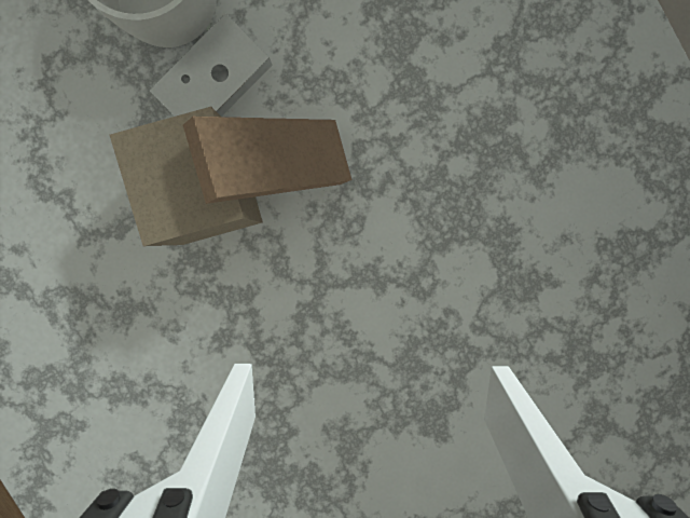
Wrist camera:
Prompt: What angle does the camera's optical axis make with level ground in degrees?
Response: 87 deg

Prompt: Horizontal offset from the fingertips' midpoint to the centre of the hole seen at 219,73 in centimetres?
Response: 24.4 centimeters

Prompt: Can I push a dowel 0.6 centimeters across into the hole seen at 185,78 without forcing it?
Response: yes

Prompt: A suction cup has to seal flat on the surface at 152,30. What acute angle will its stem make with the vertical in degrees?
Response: 87 deg

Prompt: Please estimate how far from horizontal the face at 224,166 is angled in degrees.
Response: 46 deg

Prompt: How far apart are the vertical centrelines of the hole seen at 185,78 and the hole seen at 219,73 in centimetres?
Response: 3.2 centimeters

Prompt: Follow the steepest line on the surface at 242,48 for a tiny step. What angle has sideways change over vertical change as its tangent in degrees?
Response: 90 deg

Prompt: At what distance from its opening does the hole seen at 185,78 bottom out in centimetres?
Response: 0.7 centimeters

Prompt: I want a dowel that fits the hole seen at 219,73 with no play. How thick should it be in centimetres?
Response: 1.6 centimeters

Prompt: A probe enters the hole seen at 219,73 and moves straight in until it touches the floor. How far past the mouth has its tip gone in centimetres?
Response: 1.5 centimeters

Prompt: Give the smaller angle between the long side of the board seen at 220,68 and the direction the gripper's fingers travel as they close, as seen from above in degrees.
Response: 45 deg

